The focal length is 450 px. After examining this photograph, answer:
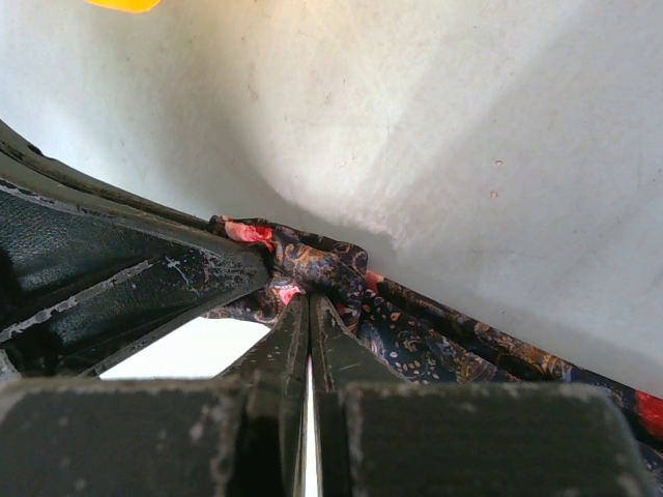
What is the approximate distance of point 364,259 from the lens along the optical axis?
14.0cm

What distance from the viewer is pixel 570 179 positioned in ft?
0.359

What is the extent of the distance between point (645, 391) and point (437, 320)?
5.2 cm

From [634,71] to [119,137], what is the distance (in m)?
0.191

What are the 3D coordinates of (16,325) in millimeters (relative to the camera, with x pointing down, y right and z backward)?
(21, -88, -119)

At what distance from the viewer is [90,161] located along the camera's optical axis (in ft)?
0.707

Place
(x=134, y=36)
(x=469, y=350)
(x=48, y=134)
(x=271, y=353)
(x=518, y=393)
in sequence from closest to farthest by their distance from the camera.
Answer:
1. (x=518, y=393)
2. (x=271, y=353)
3. (x=469, y=350)
4. (x=134, y=36)
5. (x=48, y=134)

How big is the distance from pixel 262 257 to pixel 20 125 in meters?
0.196

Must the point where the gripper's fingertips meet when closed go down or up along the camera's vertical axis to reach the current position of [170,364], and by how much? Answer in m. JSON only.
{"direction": "down", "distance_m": 0.040}

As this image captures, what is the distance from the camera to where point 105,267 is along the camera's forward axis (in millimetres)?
131

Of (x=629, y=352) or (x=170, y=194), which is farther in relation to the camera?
(x=170, y=194)

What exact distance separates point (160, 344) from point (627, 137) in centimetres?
20.4

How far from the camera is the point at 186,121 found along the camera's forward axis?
17.4 cm

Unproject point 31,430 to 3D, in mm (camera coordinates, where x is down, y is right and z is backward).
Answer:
(13, -22, -31)

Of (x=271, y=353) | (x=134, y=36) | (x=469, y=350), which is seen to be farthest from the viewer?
(x=134, y=36)

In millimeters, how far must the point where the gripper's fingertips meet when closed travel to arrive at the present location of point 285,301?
9

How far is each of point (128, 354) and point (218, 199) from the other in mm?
67

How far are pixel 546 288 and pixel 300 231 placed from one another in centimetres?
7.8

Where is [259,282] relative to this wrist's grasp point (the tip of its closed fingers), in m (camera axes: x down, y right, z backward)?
(-0.007, -0.017, -0.002)

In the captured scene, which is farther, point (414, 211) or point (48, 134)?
point (48, 134)

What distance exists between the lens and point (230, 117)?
0.161m

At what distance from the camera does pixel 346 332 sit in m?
0.105

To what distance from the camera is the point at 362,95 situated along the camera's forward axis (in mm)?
133

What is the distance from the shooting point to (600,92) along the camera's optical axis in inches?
4.03

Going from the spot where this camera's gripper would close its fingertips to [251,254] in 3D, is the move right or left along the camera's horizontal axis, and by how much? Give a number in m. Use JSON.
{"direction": "left", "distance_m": 0.019}

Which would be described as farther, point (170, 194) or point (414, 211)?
point (170, 194)

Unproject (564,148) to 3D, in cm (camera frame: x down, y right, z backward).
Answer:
(-2.4, 5.5, -10.9)
